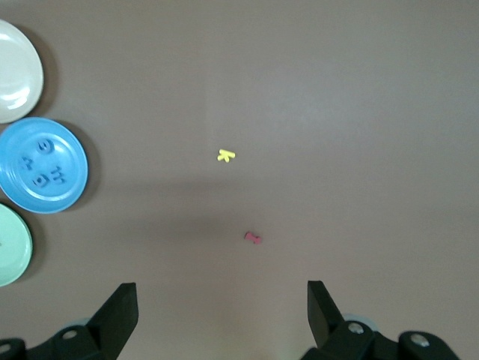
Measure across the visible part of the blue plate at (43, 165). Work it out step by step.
Physical size ≈ 19.9 cm
Opposite edges: (43, 118), (43, 213)
Size in the image = 213 − 118 = 95 px
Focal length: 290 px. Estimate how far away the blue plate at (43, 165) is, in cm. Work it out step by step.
Depth = focal length × physical size ÷ size in the image = 290 × 19.9 ÷ 95 = 60.7 cm
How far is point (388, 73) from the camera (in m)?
0.566
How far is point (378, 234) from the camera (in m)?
0.615
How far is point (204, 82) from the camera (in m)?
0.582
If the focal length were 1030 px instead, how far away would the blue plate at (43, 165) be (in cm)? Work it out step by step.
Depth = focal length × physical size ÷ size in the image = 1030 × 19.9 ÷ 95 = 215.8 cm
